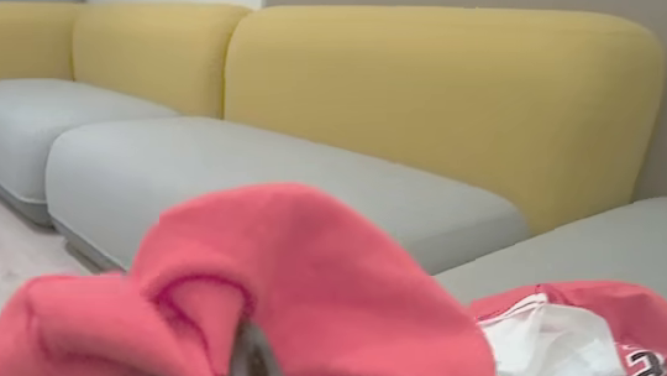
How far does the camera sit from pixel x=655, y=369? Close to 0.462 m.
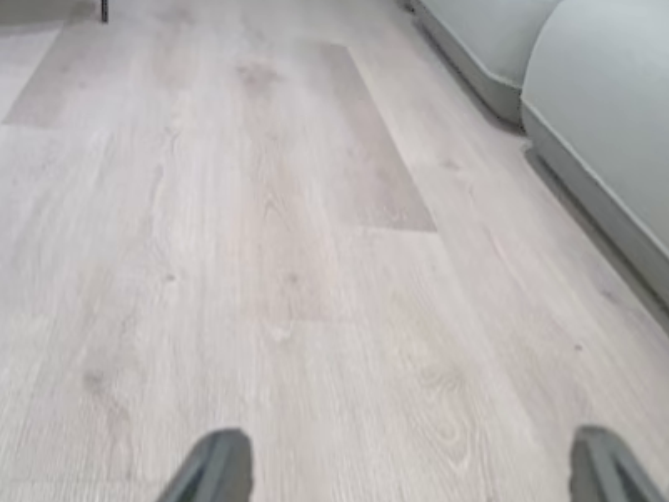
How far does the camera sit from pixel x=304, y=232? Close to 1.304 m.
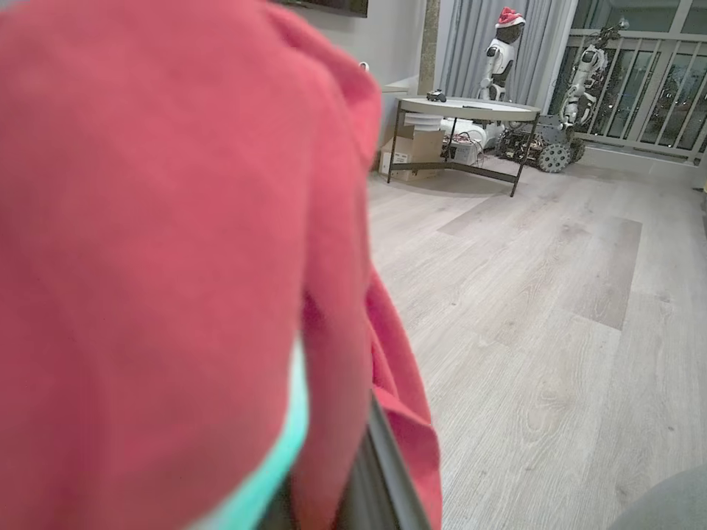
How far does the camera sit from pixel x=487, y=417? Close to 0.799 m.
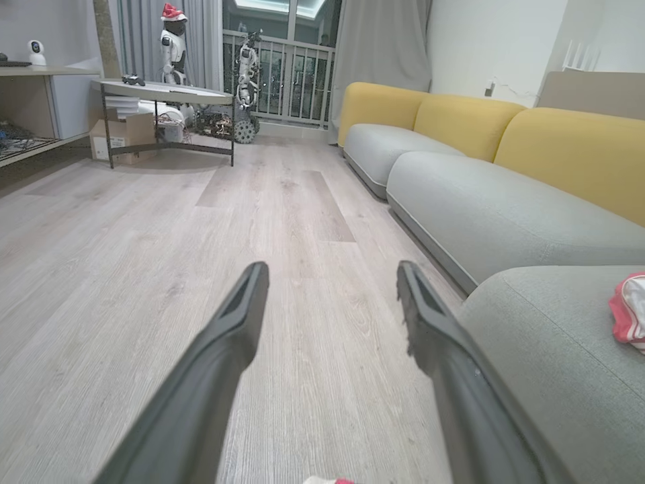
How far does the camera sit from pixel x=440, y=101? Close to 2.475 m.
